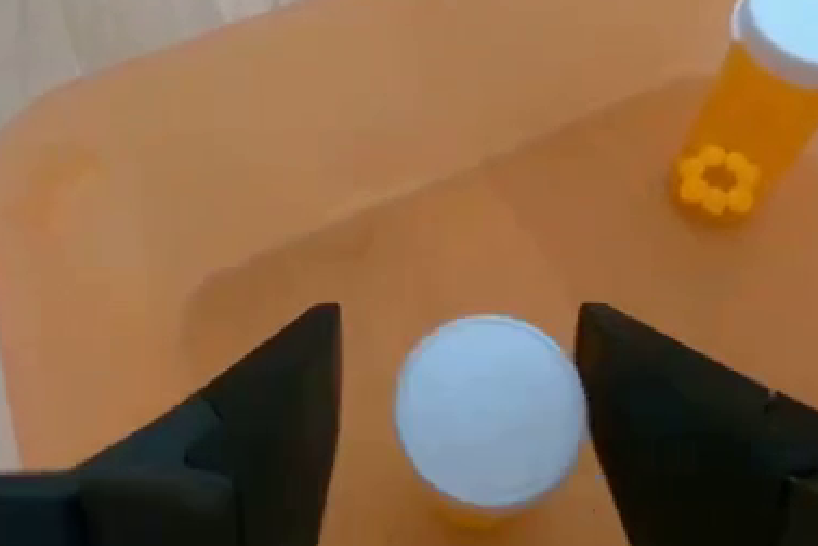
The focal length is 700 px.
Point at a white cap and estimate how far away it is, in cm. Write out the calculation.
Position in the image: (490, 393)
Opposite edges: (490, 317), (490, 508)
Size in the image = 508 − 317 = 191 px
Physical size ≈ 2.5 cm
Depth = focal length × physical size / size in the image = 700 × 2.5 / 191 = 9.2 cm
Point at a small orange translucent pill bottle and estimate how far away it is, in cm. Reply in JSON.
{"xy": [816, 24], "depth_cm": 11.9}
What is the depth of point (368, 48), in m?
0.140
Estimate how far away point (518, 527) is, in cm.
14.1
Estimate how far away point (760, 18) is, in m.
0.122
